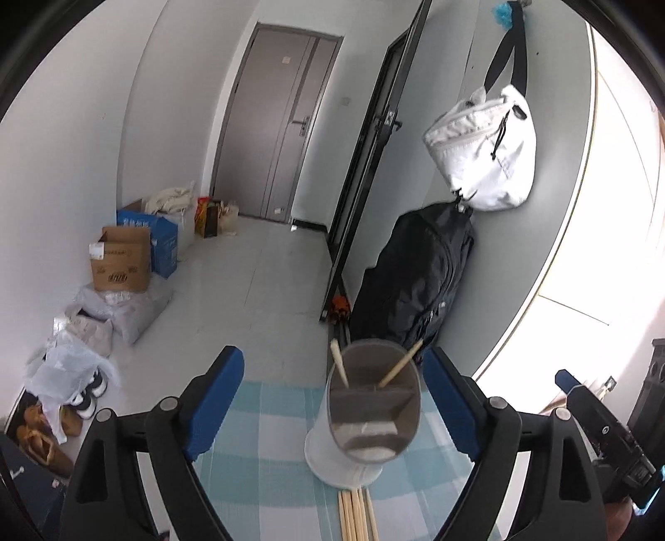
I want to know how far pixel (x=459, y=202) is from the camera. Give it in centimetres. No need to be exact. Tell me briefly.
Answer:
56 cm from the camera.
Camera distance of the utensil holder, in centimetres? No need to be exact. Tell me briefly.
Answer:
28 cm from the camera.
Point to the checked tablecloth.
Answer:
(x=266, y=450)
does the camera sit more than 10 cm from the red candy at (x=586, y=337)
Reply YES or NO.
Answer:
I can't find the red candy in this picture.
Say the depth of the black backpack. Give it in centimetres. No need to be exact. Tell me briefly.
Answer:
About 52 cm.
